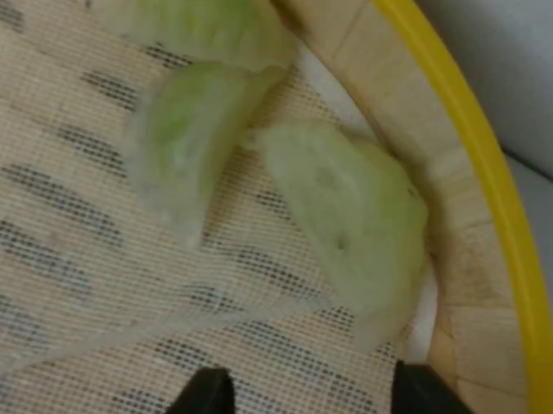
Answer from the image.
[request] Looking at this photo, what's the depth of the point at column 236, row 211? I need it in centimetres.
[reply] 18.7
[request] Looking at this photo, what's the depth of the point at column 47, row 354? I need it in centimetres.
[reply] 18.2
[request] Looking at this photo, what's the depth of the point at column 13, row 302? I need it in centimetres.
[reply] 18.2
[request] Looking at this photo, what's the depth of the point at column 414, row 390? I need it in centimetres.
[reply] 10.3
